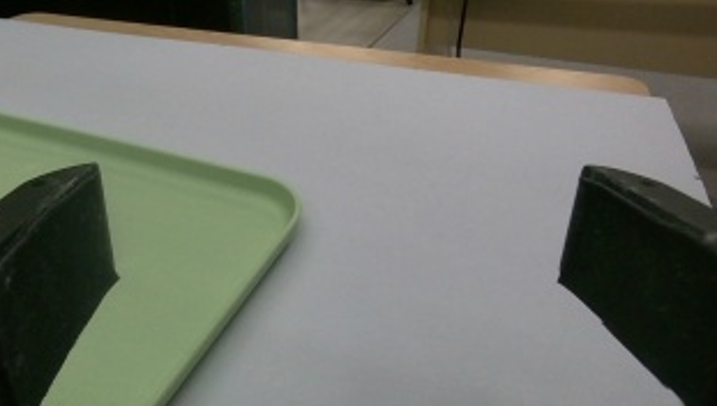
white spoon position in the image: no white spoon visible
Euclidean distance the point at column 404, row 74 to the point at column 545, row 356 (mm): 303
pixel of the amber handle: no amber handle in this image
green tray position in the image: column 204, row 213
